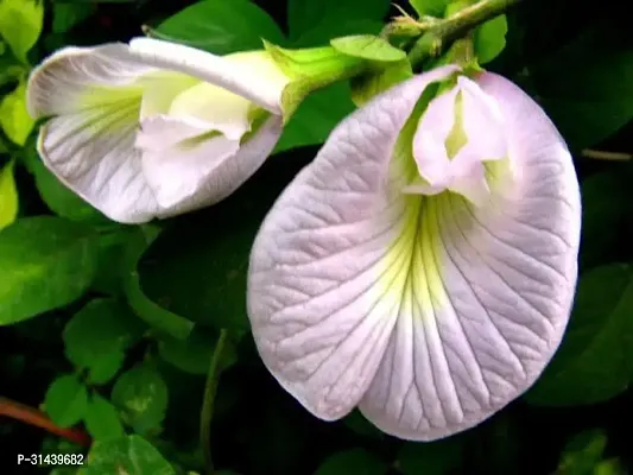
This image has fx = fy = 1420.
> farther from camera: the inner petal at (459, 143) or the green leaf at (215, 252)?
The green leaf.
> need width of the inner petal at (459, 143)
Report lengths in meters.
Approx. 0.010 m.
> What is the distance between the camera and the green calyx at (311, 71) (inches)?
Approx. 6.4 in.
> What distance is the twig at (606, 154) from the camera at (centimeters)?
Approx. 21.5 cm.
